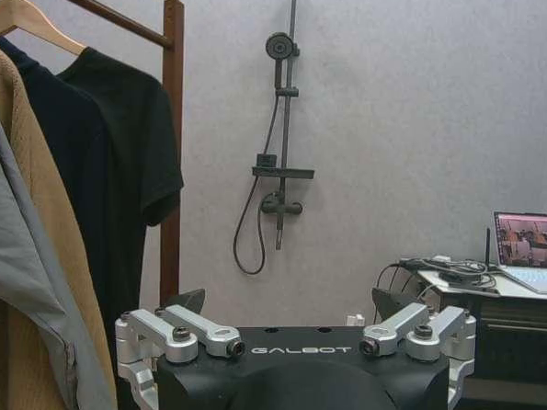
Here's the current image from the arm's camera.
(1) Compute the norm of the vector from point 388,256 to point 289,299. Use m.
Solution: Just about 0.52 meters.
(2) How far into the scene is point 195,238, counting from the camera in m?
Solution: The depth is 1.77 meters.
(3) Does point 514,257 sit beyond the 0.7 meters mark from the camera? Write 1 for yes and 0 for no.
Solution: 1
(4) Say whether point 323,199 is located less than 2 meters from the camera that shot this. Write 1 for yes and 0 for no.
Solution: 1
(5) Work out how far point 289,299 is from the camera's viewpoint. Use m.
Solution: Roughly 1.76 meters.
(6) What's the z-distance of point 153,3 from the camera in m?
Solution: Depth: 1.70 meters.
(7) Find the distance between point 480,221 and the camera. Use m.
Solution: 1.69 meters from the camera.
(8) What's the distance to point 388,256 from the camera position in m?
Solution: Somewhere near 1.72 meters.
